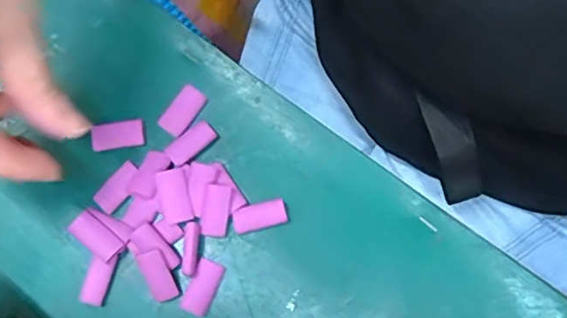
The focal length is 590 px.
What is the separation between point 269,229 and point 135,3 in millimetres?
141

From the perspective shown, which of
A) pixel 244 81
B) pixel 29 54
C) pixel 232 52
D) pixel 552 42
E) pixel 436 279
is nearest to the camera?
pixel 552 42

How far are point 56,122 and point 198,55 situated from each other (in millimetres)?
86

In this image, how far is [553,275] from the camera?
41.9 cm

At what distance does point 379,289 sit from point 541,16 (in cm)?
13.9

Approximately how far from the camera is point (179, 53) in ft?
1.026

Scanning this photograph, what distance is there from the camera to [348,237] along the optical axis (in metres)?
0.278

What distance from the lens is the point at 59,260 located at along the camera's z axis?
0.940ft

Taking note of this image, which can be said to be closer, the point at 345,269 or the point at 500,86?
the point at 500,86

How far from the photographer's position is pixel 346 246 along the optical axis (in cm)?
27.7

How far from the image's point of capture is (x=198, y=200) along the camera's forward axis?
28.0 centimetres

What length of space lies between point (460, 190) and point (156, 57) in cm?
20.9

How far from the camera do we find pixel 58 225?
29.1cm

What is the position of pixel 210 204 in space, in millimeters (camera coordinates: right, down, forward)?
(-34, 21, 280)

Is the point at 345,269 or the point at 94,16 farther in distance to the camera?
the point at 94,16

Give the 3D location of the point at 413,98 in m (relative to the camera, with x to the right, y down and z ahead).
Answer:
(0.080, -0.037, 0.362)

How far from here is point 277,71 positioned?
1.587 feet

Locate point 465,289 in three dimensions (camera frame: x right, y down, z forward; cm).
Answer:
(8.4, 6.0, 26.8)

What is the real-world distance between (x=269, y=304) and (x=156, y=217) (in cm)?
6.8

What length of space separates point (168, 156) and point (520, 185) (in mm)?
234

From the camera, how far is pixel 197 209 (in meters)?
0.281

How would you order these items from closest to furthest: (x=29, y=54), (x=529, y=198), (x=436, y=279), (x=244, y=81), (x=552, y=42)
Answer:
(x=552, y=42)
(x=29, y=54)
(x=436, y=279)
(x=244, y=81)
(x=529, y=198)

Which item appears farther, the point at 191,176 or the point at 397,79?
the point at 397,79
